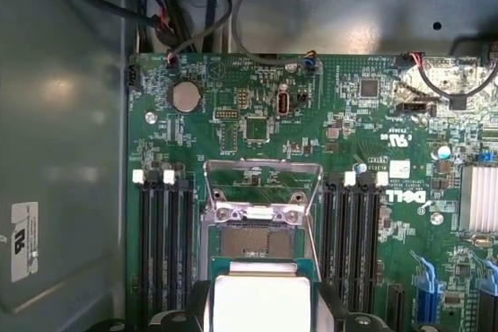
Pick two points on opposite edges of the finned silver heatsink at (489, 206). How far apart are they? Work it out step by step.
Real size ≈ 4.1 cm
Edges: (489, 167), (489, 231)
Size in the image = 231 − 167 = 64 px
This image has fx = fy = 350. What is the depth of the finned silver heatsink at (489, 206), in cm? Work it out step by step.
Distance from the camera = focal length × real size / size in the image = 350 × 4.1 / 64 = 22.4 cm
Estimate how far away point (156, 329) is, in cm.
10.8
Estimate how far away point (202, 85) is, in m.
0.238
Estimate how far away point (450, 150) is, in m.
0.230
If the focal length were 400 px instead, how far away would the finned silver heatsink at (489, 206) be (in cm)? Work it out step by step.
Distance from the camera = focal length × real size / size in the image = 400 × 4.1 / 64 = 25.6 cm
